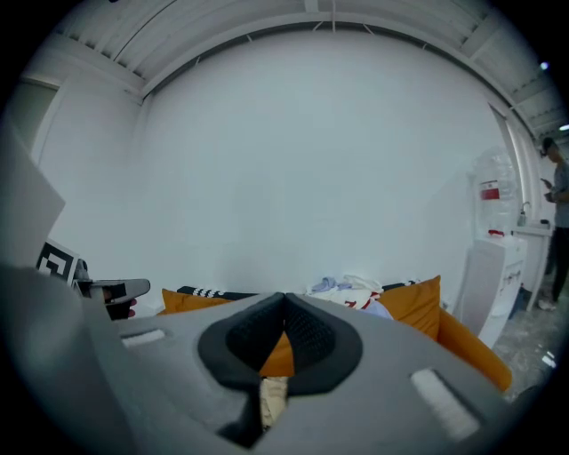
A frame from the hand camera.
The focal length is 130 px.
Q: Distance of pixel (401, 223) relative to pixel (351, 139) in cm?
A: 48.6 cm
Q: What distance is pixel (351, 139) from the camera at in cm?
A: 55.2 cm
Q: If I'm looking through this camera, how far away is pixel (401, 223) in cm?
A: 54.5 cm
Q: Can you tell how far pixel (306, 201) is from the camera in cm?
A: 62.1 cm
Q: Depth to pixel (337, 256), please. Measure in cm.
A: 61.5 cm
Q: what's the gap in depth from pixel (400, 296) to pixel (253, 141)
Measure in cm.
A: 20.8 cm
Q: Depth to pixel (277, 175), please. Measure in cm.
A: 63.3 cm
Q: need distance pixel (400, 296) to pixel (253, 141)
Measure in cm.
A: 103.2 cm
